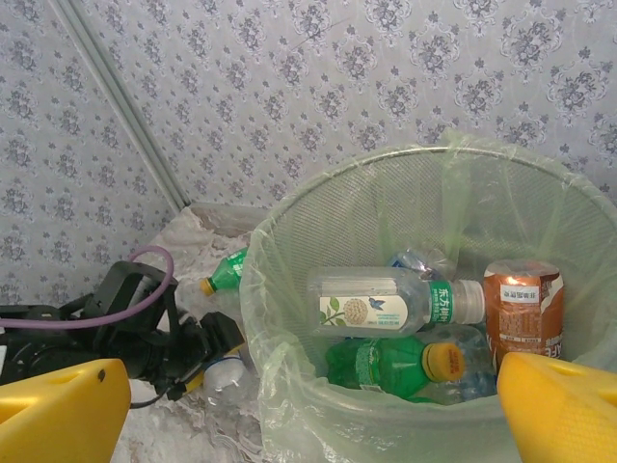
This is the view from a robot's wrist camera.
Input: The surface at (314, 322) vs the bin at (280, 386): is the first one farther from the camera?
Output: yes
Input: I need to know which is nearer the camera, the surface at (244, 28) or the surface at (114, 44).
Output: the surface at (244, 28)
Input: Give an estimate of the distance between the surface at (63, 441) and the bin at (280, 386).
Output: 5.9 in
